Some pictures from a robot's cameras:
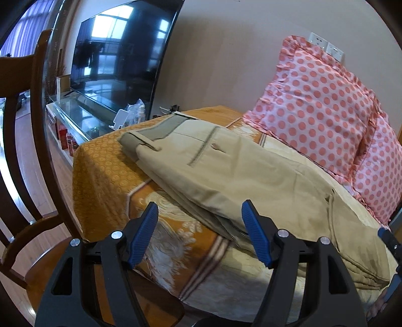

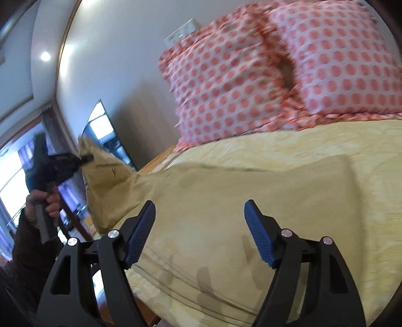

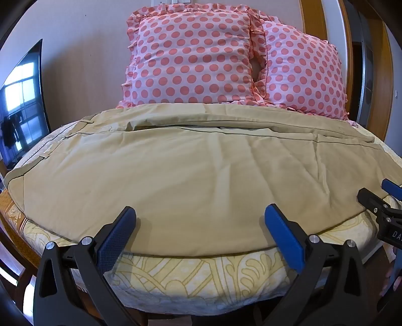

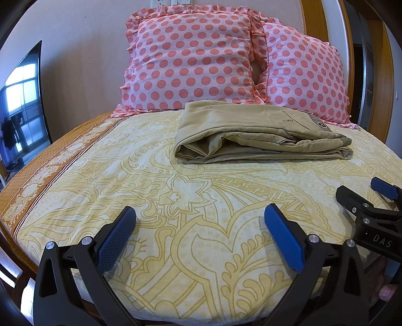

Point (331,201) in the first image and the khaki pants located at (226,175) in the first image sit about 26.4 cm from each other.
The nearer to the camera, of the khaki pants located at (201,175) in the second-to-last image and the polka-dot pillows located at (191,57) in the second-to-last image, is the khaki pants.
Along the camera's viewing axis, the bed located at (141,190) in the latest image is 14.0 cm out.
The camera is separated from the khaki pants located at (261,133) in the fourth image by 17.1 cm.
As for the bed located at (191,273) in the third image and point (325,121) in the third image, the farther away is point (325,121) in the third image.
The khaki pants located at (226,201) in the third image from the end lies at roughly 22.5 cm from the camera.
